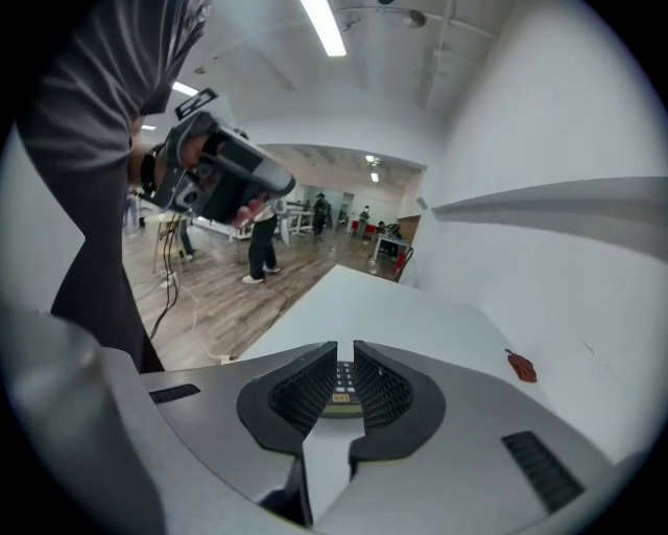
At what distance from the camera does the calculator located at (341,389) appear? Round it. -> Approx. 26cm.
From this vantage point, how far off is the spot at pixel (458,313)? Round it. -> Approx. 66cm.
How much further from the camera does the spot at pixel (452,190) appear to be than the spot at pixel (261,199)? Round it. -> Approx. 105cm.
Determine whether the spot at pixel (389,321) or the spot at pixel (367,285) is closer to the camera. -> The spot at pixel (389,321).
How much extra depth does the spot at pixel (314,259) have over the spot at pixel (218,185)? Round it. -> Approx. 294cm.
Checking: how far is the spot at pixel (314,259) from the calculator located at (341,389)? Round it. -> Approx. 287cm.
